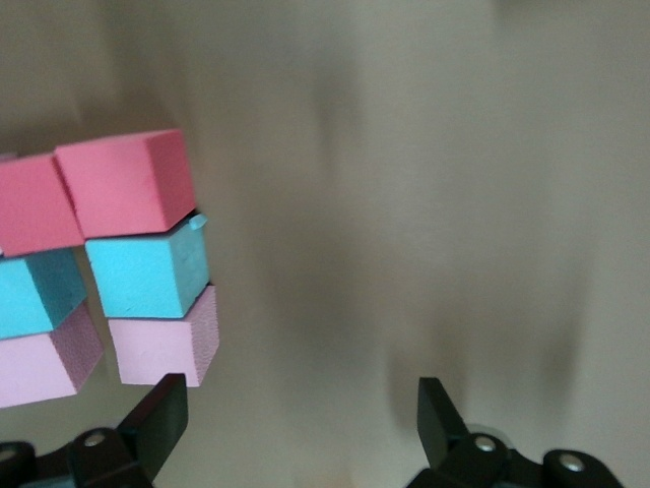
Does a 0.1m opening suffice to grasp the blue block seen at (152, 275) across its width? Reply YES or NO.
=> YES
